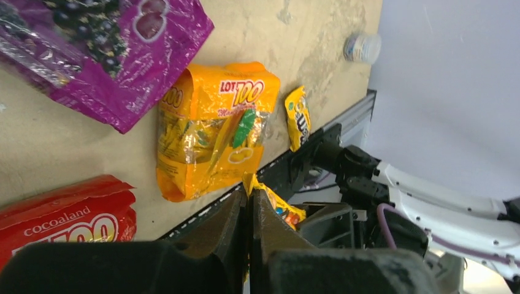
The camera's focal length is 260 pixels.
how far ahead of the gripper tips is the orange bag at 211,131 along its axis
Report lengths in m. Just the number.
0.125
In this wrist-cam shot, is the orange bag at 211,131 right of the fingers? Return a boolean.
False
